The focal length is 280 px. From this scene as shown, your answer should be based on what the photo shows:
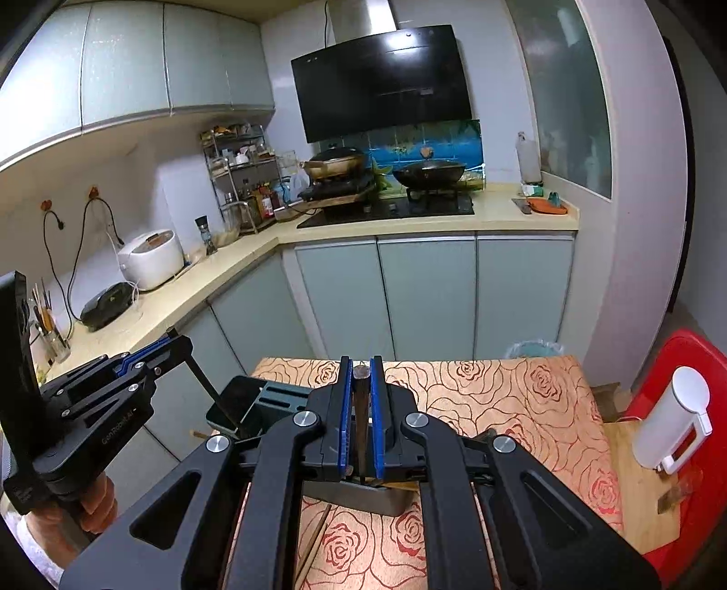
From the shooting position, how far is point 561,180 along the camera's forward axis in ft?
2.73

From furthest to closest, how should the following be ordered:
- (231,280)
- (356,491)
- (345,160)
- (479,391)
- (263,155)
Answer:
(263,155)
(345,160)
(231,280)
(479,391)
(356,491)

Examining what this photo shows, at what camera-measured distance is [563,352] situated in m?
0.89

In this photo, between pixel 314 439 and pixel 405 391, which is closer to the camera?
pixel 314 439

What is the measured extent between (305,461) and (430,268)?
3.290 ft

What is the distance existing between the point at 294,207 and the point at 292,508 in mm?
1480

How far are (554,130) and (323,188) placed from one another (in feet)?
3.46

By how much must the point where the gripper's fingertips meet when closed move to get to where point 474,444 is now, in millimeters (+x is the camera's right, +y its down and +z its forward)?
(33, 8, -58)

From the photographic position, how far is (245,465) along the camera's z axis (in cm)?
6.4

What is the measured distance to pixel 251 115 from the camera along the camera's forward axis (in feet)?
4.07

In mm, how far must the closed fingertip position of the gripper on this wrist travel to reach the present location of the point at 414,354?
1185

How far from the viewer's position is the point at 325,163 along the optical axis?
1.09 m

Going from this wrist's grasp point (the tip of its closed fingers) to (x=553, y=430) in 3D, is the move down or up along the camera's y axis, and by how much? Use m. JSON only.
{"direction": "down", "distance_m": 0.160}

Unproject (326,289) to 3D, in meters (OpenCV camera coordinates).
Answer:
(-0.153, -0.038, 1.224)

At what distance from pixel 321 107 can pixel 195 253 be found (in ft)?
3.12

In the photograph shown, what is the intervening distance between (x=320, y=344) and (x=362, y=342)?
9.50 inches

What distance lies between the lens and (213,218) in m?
1.24

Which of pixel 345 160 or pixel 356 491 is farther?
pixel 345 160

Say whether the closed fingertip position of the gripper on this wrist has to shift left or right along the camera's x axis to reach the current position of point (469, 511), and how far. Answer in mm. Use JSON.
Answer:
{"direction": "right", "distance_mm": 23}

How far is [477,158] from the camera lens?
1.21m

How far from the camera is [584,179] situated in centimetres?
63.8

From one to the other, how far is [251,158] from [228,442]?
61.24 inches

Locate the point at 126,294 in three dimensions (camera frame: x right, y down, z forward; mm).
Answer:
(-911, -14, 804)

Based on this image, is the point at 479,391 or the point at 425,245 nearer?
the point at 479,391

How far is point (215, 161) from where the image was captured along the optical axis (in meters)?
1.15

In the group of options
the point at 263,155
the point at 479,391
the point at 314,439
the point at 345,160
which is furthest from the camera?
the point at 263,155

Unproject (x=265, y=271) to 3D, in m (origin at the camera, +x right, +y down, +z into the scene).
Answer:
(-0.394, -0.109, 1.102)
